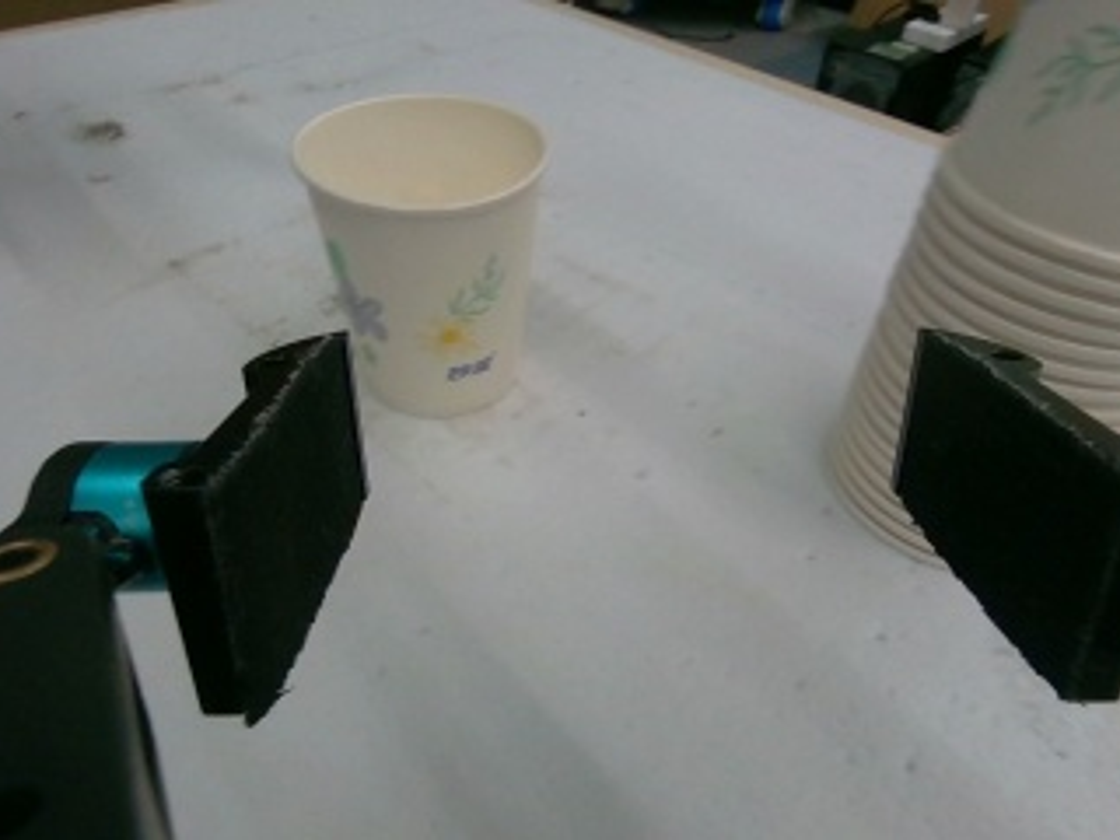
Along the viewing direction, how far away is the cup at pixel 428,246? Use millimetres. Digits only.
201
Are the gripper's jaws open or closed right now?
They are open.
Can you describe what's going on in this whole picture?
Two black gripper jaws reach over a scuffed, whitish tabletop. A single paper cup with a floral print stands upright on the left, and a stack of nested, upside-down paper cups stands on the right. Beyond the table's edge, some dark equipment and other clutter are visible out of focus.
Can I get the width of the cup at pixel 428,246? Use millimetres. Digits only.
56
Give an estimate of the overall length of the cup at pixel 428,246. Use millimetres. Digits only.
99
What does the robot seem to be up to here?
It seems to be getting ready to pick up or stack paper cups.
